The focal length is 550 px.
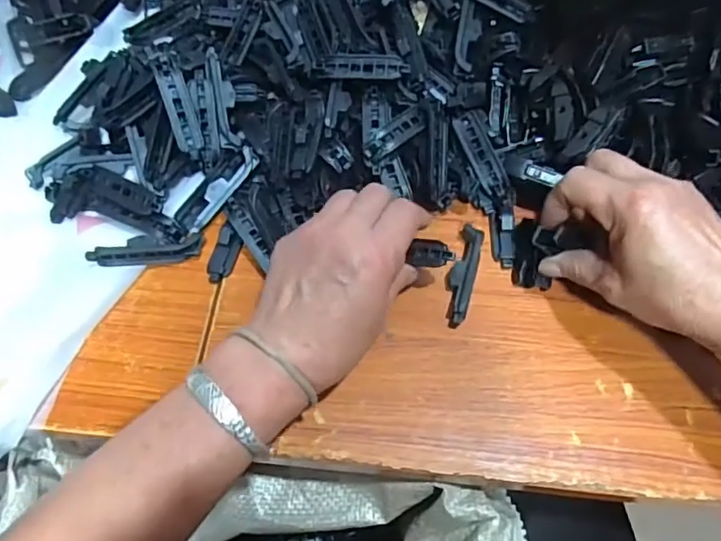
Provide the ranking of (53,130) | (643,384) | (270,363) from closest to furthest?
1. (270,363)
2. (643,384)
3. (53,130)

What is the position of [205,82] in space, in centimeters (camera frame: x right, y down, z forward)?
(-11.5, -13.9, 40.8)

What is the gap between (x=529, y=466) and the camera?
1.103 ft

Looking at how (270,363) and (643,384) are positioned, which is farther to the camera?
(643,384)

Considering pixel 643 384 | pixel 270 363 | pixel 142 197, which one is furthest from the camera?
pixel 142 197

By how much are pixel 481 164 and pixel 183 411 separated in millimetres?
261

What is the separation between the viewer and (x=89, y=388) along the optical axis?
14.35 inches

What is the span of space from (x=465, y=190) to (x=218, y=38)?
9.41 inches

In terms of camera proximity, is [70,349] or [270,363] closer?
[270,363]

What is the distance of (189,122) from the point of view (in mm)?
404

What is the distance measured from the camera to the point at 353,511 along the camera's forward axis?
15.79 inches

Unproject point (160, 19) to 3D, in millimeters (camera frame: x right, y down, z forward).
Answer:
(-180, -226, 496)

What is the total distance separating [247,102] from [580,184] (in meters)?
0.257

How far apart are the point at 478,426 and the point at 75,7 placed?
1.623 feet

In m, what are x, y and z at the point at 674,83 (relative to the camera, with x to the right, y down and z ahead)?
(0.226, -0.134, 0.394)

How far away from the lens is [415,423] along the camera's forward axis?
35.0cm

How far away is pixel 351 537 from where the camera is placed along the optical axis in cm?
57.4

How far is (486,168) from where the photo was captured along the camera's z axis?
401 mm

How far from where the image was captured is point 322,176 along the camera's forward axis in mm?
412

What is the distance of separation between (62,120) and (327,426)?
1.045 ft

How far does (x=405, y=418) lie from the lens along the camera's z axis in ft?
1.152

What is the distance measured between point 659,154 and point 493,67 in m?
0.142

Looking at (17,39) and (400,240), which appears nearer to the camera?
(400,240)
